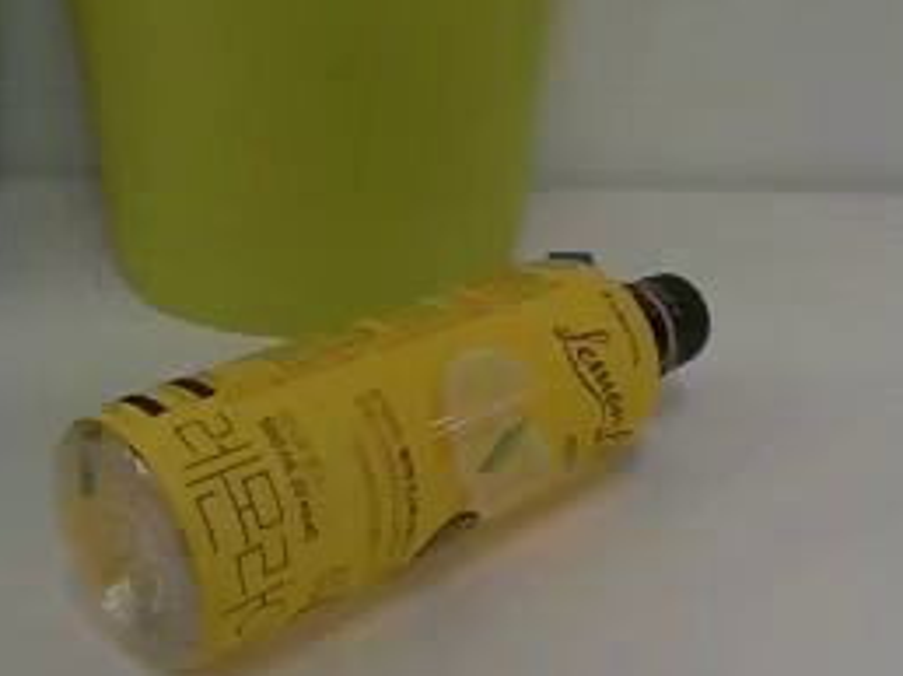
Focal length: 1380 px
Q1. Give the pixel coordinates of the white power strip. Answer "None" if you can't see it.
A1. None

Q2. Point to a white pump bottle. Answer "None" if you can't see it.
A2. None

Q3. Not the length, the width: how wide is the yellow bottle at 372,464? Use cm. Digits only. Answer "None" if you can't see it.
A3. 5.9

